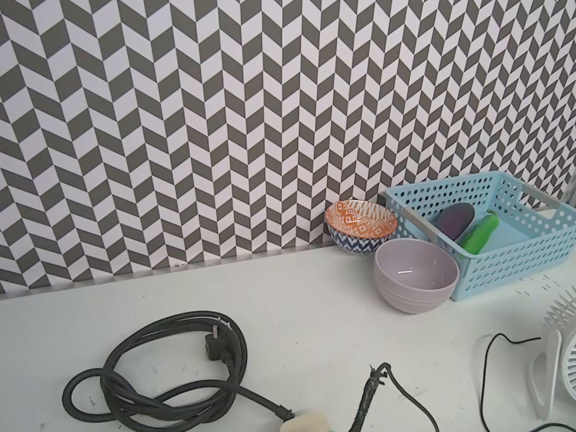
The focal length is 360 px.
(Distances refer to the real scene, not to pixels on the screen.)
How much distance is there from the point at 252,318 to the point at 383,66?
39.3 cm

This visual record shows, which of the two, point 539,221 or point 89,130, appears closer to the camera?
point 89,130

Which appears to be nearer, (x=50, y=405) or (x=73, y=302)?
(x=50, y=405)

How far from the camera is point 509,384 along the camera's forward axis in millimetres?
392

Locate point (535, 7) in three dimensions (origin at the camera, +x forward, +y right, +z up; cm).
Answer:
(57.6, 39.9, 31.2)

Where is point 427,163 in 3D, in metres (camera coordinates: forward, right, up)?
(0.660, 0.262, 0.088)

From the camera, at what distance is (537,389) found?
379mm

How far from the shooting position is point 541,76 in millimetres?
647

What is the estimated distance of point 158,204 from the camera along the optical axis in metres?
0.55

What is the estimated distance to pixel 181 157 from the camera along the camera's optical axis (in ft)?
1.74

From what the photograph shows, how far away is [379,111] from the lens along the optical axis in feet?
1.92

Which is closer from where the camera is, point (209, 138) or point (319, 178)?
point (209, 138)

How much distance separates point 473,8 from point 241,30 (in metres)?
0.35

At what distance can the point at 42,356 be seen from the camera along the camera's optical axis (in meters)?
0.43

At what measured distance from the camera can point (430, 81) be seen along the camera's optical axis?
1.918ft

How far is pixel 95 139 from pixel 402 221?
0.46 m

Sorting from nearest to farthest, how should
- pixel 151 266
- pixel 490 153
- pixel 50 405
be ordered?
1. pixel 50 405
2. pixel 151 266
3. pixel 490 153

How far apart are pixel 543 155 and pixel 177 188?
737 millimetres

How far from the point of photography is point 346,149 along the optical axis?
1.969 ft

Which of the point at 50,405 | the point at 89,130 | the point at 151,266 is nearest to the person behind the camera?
the point at 50,405

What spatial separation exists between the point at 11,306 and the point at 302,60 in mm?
487

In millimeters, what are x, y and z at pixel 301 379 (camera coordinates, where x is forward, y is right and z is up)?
(397, 17, -173)

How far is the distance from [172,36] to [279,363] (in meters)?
0.38
